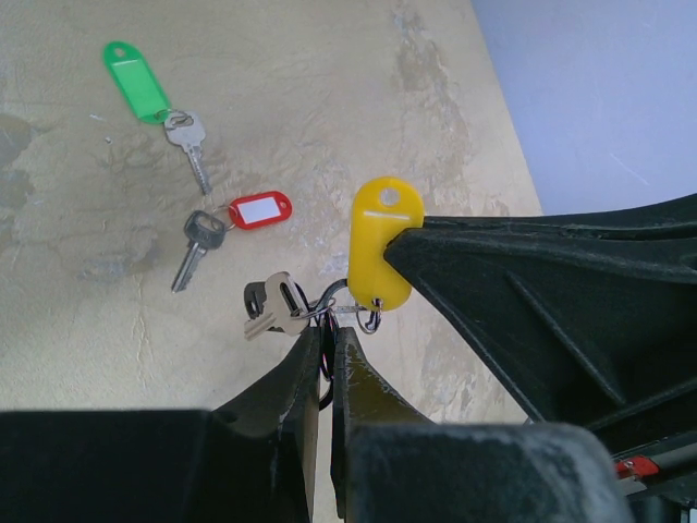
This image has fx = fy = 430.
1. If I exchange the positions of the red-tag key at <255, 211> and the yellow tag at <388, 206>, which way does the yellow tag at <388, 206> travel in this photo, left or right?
Left.
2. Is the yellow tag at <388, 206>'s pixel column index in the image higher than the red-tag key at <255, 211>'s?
Yes.
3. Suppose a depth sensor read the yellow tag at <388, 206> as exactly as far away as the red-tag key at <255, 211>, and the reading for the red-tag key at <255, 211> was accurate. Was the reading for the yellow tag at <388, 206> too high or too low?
Too high.
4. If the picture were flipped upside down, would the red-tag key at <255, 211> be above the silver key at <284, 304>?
No.
